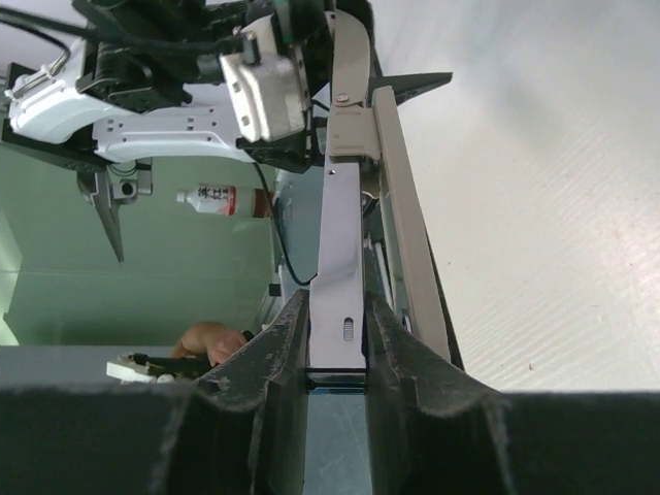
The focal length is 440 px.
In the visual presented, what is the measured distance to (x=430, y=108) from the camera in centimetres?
42.7

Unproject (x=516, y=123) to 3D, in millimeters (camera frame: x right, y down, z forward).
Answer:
(133, -88, 311)

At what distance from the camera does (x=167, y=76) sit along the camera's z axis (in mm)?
354

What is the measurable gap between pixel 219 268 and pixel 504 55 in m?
1.664

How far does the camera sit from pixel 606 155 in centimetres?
24.0

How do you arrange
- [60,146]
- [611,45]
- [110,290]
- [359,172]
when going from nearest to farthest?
[359,172] → [611,45] → [60,146] → [110,290]

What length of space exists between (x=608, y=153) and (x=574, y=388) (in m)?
0.135

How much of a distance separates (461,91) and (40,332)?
79.76 inches

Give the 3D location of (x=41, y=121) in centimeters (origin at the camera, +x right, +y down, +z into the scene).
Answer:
(-29.4, -12.9, 45.8)

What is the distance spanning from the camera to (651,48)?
0.723 ft

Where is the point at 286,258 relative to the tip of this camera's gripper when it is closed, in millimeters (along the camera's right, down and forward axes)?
(-90, 5, 748)

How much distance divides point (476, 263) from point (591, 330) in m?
0.111

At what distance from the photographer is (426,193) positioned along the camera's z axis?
0.422m

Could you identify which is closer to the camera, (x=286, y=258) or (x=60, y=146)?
(x=60, y=146)

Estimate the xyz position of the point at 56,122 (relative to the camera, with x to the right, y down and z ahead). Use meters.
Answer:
(-0.281, -0.128, 0.460)

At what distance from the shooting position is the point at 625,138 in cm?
23.0

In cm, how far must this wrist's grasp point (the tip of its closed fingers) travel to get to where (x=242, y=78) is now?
14.6

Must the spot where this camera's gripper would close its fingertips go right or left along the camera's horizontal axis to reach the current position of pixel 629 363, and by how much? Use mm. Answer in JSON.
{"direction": "right", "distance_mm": 150}

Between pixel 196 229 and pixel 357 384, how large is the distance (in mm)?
1738

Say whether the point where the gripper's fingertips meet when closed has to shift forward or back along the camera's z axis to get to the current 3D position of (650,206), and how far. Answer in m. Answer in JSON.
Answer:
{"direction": "forward", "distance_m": 0.066}

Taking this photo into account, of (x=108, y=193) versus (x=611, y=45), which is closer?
(x=611, y=45)

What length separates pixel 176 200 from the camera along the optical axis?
1103 mm

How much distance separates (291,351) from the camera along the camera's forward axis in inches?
3.79

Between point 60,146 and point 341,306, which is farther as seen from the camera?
point 60,146

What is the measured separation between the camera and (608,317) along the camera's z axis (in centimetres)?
23.2

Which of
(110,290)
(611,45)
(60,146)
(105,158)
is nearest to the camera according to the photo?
(611,45)

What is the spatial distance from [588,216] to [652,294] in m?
0.057
